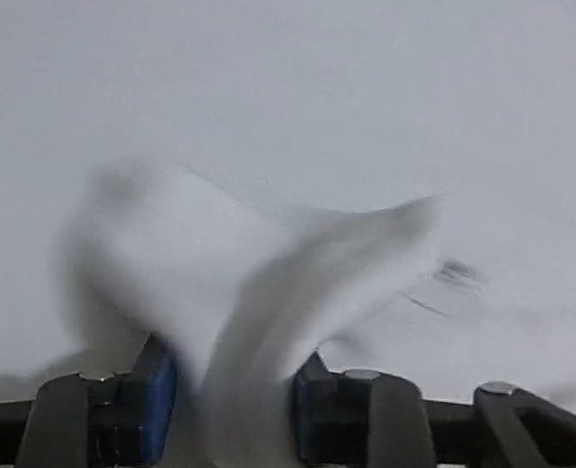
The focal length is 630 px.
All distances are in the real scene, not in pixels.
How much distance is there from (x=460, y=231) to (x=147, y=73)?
146mm

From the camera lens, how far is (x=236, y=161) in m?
0.238

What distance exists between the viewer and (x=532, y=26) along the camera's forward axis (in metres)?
0.408

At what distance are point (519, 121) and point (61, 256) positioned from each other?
0.814ft

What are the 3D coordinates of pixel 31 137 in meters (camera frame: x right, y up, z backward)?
(-0.093, 0.035, -0.214)

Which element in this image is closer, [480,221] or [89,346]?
[89,346]

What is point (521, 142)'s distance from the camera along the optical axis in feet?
1.023

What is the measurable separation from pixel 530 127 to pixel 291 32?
0.457 feet

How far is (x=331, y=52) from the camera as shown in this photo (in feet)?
0.999

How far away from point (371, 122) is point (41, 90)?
0.143 metres

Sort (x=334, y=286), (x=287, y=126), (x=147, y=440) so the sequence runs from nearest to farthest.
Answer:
(x=147, y=440) < (x=334, y=286) < (x=287, y=126)

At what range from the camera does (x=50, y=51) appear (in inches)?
9.65

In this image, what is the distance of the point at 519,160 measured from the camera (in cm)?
30.0

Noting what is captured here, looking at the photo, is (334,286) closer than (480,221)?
Yes

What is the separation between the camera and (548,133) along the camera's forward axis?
32.7 centimetres

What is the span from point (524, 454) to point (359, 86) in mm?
236

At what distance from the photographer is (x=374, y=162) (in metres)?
0.262

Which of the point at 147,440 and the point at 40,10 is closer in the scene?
the point at 147,440

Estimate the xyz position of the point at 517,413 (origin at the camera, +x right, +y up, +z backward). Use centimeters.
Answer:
(3.8, -2.9, -9.5)

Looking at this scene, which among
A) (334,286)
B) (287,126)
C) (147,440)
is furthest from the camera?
(287,126)

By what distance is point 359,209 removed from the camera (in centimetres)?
24.1

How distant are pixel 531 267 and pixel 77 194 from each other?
0.184 meters

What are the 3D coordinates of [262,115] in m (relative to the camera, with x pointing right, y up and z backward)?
(-0.010, 0.050, -0.260)
